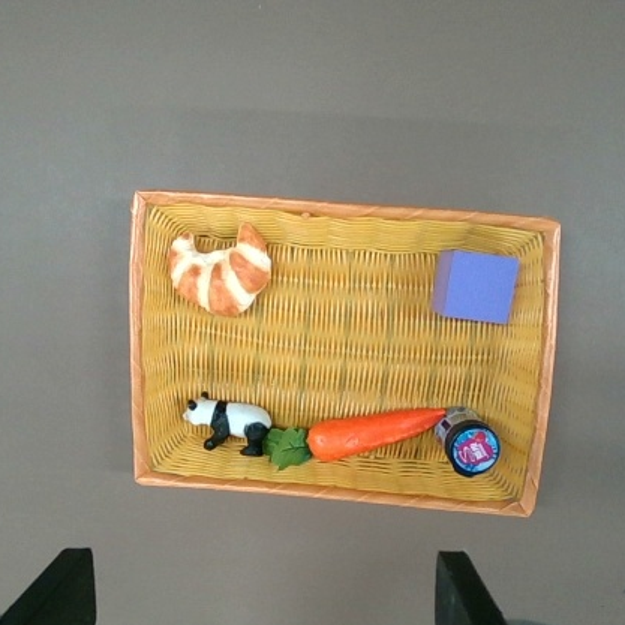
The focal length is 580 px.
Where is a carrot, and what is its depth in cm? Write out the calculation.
Pixel: (351, 435)
Opposite edges: (307, 443), (432, 426)
Span in pixels = √((432 − 307)² + (443 − 426)²) = 126 px
Real span ≈ 12.9 cm
Distance from the camera = focal length × real span / span in pixels = 580 × 12.9 / 126 = 59.4 cm
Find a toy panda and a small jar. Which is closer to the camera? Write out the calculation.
Toy panda: pixel (231, 418), depth ≈ 59.4 cm
Small jar: pixel (471, 445), depth ≈ 52.7 cm
Comparison: 52.7 < 59.4
Closer to the camera: small jar
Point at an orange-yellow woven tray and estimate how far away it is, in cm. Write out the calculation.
Pixel: (345, 337)
Opposite edges: (130, 333), (552, 368)
Span in pixels = √((552 − 130)² + (368 − 333)²) = 423 px
Real span ≈ 39.8 cm
Distance from the camera = focal length × real span / span in pixels = 580 × 39.8 / 423 = 54.6 cm
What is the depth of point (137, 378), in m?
0.564
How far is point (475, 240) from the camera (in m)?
0.554
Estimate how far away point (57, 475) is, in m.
0.644
